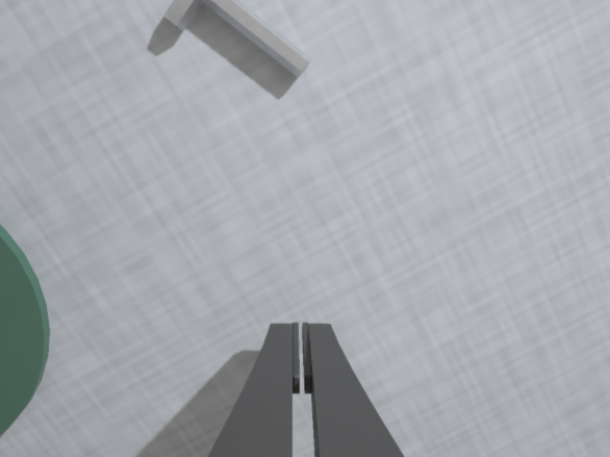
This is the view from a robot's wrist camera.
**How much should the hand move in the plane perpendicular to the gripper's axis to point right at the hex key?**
left: 1.8 cm, up: 9.1 cm

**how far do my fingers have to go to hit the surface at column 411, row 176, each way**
right: 3.5 cm, up: 4.6 cm, forward: 1.0 cm

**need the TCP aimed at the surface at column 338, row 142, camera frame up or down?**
up

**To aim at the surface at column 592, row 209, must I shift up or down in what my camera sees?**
up

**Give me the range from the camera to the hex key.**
approximately 12.4 cm

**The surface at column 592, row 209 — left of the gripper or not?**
no

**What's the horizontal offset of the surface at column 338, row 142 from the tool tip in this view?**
right: 1.2 cm

